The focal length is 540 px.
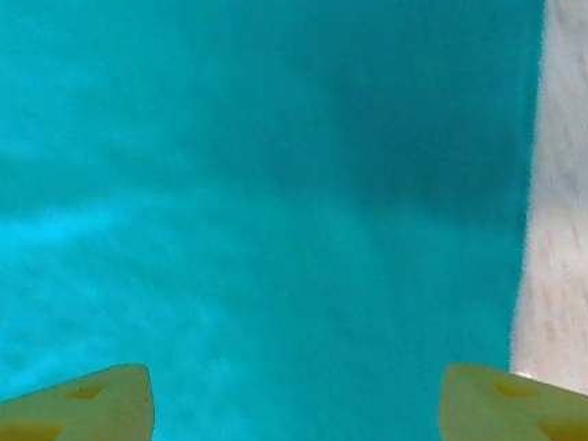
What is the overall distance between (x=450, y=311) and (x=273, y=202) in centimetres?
5.7

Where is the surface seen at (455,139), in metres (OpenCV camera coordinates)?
(0.042, -0.021, 0.138)

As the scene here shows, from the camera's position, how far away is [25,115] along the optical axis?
16.3cm

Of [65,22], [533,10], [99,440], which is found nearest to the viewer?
[99,440]

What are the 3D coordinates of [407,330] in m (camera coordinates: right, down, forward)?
(0.031, 0.030, 0.150)

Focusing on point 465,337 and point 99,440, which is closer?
point 99,440

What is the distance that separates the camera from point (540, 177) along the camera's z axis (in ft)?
0.449

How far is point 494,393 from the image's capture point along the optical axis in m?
0.078

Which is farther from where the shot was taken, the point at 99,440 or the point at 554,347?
the point at 554,347

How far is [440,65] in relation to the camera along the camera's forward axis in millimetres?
136

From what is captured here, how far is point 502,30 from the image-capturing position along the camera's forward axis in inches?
5.16

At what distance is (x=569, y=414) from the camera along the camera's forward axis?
0.073m

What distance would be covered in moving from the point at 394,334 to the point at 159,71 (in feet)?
0.327

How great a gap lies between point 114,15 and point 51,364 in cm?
11.3

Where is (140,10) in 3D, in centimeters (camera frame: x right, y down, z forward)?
(-4.4, -6.0, 15.0)

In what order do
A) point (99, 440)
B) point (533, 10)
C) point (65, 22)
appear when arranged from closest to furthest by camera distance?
point (99, 440)
point (533, 10)
point (65, 22)

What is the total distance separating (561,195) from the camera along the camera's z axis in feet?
0.448

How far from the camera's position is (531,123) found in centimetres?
13.4

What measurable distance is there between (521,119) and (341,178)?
48 millimetres

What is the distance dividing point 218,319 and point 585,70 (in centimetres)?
12.0

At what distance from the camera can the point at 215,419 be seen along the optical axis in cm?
16.7

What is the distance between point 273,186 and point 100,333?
7.4cm
